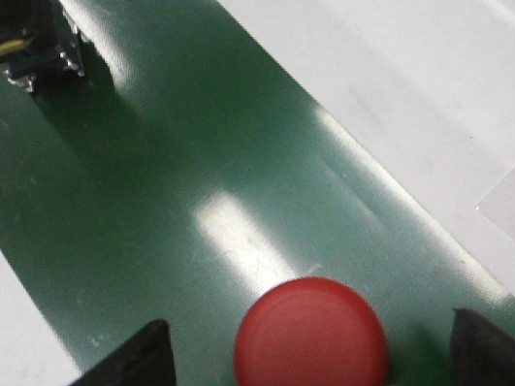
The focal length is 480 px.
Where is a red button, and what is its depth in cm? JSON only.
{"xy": [311, 351], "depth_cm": 12.5}
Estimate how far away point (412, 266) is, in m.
0.19
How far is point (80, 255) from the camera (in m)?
0.20
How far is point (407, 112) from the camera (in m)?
0.29
